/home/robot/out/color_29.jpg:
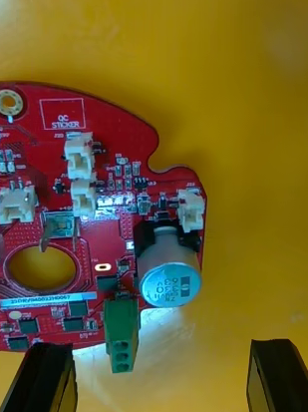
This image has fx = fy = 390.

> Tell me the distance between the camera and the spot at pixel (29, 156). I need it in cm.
9.5 centimetres.
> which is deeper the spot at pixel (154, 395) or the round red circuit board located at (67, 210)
The spot at pixel (154, 395).
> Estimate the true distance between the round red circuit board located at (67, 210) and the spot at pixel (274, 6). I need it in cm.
7.4 centimetres.
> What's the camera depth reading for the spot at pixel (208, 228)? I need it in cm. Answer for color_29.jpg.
12.1 centimetres.
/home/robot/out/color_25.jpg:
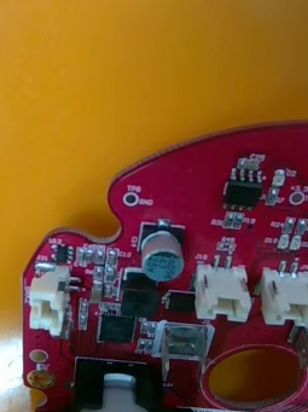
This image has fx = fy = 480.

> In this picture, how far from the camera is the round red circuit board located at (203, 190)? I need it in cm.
7.7 centimetres.
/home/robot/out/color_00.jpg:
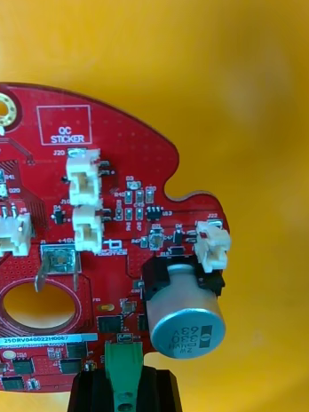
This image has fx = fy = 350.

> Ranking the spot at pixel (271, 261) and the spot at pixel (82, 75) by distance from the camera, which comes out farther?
The spot at pixel (271, 261).
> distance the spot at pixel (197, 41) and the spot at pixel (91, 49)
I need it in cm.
2.8 centimetres.
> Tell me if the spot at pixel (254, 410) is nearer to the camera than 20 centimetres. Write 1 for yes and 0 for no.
1
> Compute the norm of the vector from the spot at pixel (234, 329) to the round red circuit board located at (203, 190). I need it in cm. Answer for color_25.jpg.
3.1 centimetres.
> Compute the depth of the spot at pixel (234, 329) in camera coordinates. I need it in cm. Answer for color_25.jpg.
9.2 centimetres.
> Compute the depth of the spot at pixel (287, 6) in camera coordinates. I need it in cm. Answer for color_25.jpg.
7.5 centimetres.
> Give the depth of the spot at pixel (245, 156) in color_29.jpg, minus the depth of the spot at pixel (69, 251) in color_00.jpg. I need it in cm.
2.6 centimetres.
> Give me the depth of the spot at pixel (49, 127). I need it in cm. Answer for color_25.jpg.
7.6 centimetres.
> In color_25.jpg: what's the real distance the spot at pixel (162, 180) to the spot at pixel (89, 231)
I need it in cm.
1.8 centimetres.
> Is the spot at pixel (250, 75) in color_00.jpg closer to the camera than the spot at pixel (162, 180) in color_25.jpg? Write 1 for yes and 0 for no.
0
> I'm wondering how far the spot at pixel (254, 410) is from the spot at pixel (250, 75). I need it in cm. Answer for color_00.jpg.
13.9 centimetres.
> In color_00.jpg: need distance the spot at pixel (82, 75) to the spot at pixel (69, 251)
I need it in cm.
4.7 centimetres.
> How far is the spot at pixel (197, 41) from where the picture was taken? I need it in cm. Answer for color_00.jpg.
9.4 centimetres.
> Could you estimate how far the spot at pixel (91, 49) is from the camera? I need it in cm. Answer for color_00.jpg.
9.1 centimetres.
